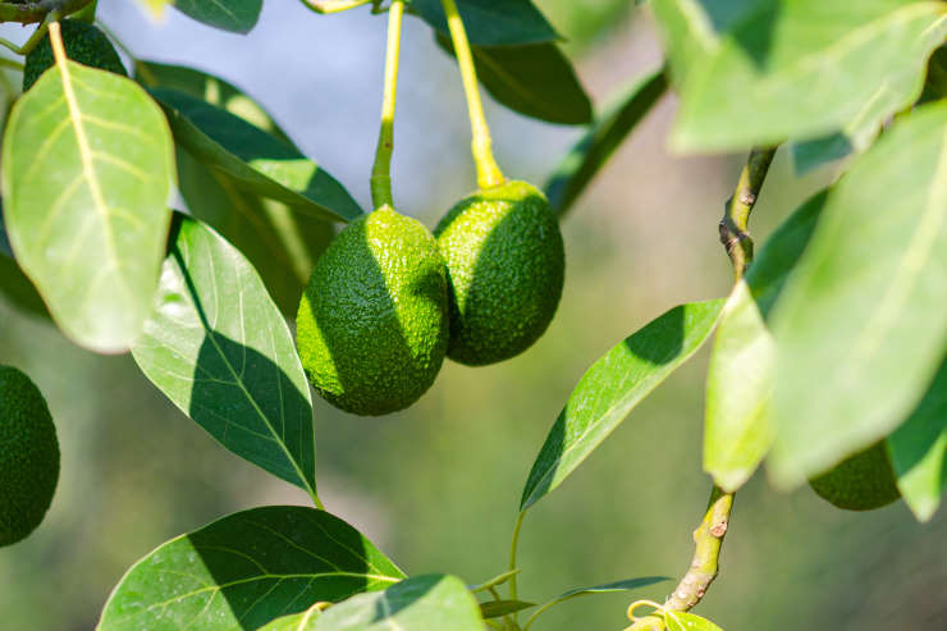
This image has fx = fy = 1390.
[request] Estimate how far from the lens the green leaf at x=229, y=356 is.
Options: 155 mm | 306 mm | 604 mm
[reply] 604 mm
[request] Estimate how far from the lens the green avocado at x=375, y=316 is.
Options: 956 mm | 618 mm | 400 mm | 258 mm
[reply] 618 mm
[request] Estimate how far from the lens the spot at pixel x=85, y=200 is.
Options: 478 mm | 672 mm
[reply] 478 mm
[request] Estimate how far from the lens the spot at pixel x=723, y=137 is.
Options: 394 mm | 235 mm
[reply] 394 mm
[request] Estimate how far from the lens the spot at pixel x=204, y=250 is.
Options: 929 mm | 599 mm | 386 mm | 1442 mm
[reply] 599 mm
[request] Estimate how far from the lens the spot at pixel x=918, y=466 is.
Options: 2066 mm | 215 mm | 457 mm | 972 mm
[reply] 457 mm
